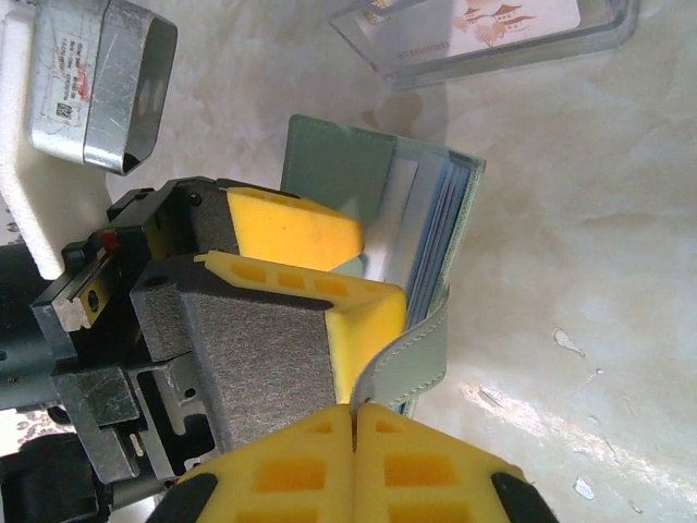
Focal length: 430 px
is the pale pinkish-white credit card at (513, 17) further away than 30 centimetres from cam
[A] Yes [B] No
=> [B] No
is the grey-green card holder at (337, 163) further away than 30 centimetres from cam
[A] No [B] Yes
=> [A] No
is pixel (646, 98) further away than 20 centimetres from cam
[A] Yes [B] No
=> [B] No
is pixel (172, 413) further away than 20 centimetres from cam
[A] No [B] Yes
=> [A] No
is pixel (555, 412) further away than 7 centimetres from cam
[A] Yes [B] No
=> [A] Yes
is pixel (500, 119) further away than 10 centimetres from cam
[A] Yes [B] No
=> [A] Yes
